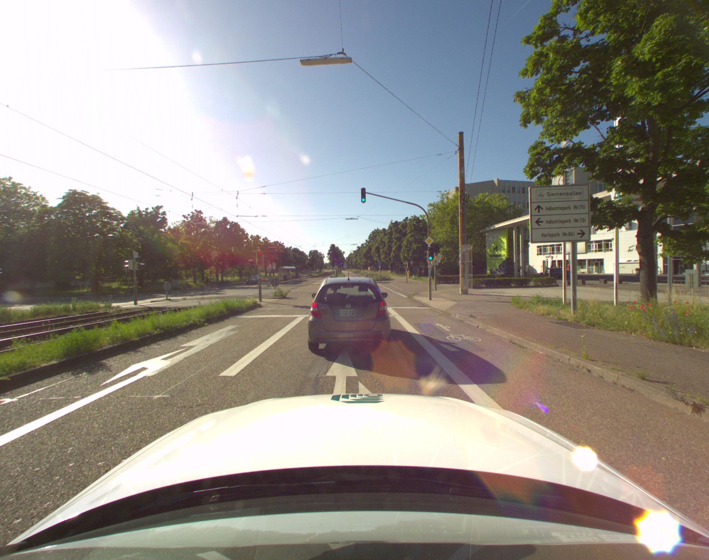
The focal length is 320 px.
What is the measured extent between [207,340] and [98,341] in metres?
2.10

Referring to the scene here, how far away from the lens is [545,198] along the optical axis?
33.0 ft

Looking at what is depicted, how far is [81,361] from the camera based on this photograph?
5697mm

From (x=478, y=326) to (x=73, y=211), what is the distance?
47.3m

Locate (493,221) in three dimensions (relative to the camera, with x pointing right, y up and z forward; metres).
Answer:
(22.40, 9.23, 50.56)

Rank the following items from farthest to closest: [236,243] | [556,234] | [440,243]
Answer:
[236,243]
[440,243]
[556,234]

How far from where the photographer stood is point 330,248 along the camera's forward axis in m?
57.2

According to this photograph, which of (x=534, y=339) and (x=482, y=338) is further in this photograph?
(x=482, y=338)

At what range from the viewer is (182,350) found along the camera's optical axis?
6672 mm

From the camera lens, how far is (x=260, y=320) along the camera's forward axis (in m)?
11.1

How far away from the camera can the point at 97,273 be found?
40543 millimetres

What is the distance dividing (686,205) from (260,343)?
13891mm

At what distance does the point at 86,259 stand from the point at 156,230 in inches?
424

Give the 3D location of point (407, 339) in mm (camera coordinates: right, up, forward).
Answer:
(1286, -1409, 7609)

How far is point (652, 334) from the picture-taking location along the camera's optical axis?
6.86 meters

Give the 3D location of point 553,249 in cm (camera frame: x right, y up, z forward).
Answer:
(4638, 696, 7362)

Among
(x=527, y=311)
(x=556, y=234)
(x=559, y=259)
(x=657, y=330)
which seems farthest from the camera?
(x=559, y=259)

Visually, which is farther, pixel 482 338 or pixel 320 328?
pixel 482 338

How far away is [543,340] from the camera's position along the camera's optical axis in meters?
6.74

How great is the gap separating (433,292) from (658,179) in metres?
15.9

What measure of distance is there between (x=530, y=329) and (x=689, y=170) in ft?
23.3

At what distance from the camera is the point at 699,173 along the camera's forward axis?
9.10 metres

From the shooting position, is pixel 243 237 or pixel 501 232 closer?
pixel 501 232
